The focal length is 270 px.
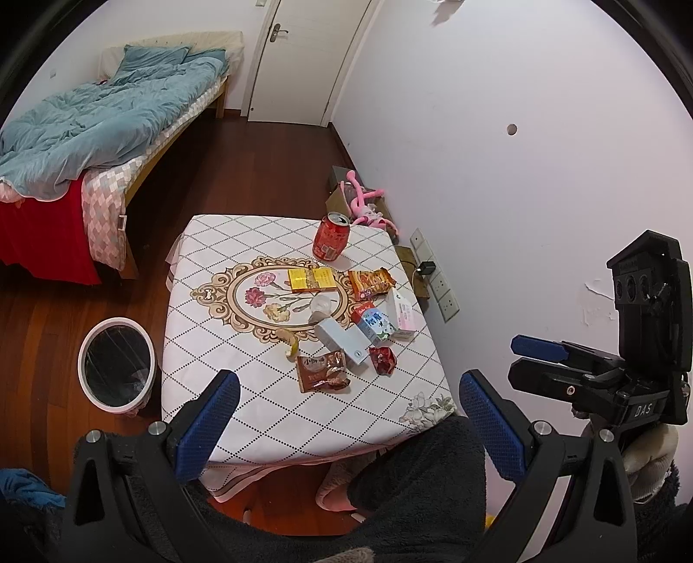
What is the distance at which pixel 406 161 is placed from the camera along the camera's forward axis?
48.35 inches

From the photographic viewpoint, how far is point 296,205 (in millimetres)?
1451

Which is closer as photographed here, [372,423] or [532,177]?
[372,423]

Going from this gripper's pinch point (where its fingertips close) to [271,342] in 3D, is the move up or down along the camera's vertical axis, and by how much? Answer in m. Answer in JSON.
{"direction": "down", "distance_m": 0.056}

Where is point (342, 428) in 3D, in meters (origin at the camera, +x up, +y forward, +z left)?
(-0.234, 0.420, 0.010)

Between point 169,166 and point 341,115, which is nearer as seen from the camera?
point 169,166

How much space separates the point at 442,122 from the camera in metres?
0.95

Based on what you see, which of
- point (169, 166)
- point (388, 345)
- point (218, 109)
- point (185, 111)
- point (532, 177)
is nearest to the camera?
point (388, 345)

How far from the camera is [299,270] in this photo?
1.895ft

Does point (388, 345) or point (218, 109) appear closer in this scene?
point (388, 345)

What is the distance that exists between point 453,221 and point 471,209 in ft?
0.34

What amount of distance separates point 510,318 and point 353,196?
1.02 m

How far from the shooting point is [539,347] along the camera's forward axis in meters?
0.19

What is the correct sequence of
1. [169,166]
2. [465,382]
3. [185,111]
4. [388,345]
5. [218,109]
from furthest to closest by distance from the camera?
[218,109]
[169,166]
[185,111]
[388,345]
[465,382]

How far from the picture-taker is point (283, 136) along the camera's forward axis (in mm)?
2009

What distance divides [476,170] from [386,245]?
0.48 metres

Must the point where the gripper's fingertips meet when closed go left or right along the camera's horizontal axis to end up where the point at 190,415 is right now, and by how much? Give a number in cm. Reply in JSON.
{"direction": "left", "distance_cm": 5.5}

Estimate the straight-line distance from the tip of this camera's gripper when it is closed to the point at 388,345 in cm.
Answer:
44.2

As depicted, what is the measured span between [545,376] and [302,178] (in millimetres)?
1796

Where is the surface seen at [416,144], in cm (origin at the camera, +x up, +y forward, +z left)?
(75.0, 115.0, -33.7)

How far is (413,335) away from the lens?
0.60 m

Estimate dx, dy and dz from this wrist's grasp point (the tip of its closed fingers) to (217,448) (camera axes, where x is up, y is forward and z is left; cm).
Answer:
(-20.7, 19.7, 20.5)

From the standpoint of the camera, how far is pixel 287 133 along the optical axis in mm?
2080

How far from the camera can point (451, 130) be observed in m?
0.91

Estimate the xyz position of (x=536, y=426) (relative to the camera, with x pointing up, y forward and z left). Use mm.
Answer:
(-44, 63, -62)

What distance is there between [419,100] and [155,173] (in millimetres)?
1621

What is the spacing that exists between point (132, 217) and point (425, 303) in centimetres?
152.0
